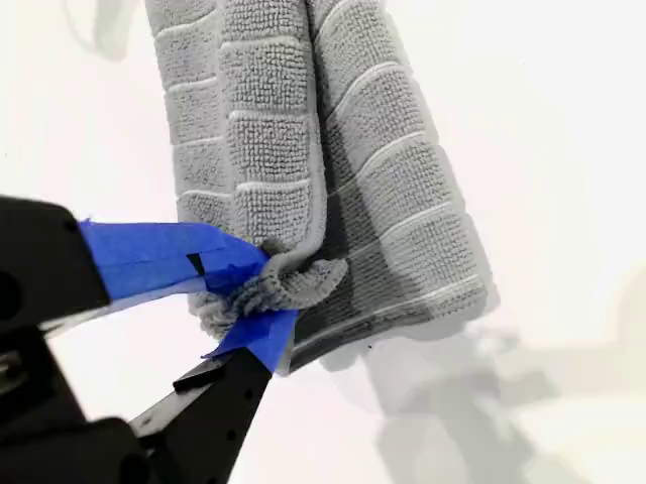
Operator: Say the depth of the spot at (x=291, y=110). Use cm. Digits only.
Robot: 14.1
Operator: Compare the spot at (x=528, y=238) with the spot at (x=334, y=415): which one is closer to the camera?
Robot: spot at (x=528, y=238)
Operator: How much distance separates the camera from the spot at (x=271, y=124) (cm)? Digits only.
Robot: 14.0
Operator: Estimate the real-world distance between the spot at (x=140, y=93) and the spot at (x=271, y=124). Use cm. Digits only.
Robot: 12.5
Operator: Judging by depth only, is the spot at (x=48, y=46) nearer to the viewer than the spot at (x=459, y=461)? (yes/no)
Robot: No.
